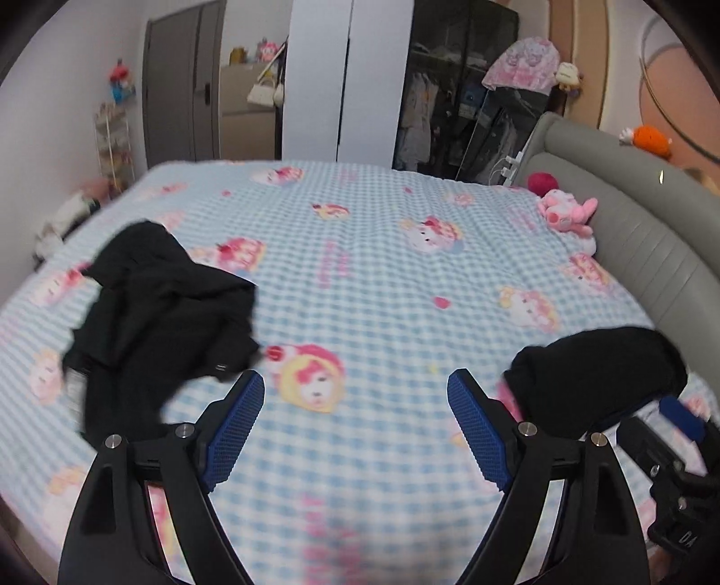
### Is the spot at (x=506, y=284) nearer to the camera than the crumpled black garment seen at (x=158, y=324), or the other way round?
the crumpled black garment seen at (x=158, y=324)

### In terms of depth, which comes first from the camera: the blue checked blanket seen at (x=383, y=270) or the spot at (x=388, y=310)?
the spot at (x=388, y=310)

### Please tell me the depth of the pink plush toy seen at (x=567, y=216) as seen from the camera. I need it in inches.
about 24.9 inches

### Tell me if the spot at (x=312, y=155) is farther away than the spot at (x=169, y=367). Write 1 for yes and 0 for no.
1

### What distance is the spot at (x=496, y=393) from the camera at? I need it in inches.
about 14.9 inches

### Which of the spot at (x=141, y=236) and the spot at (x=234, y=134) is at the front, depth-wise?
the spot at (x=141, y=236)

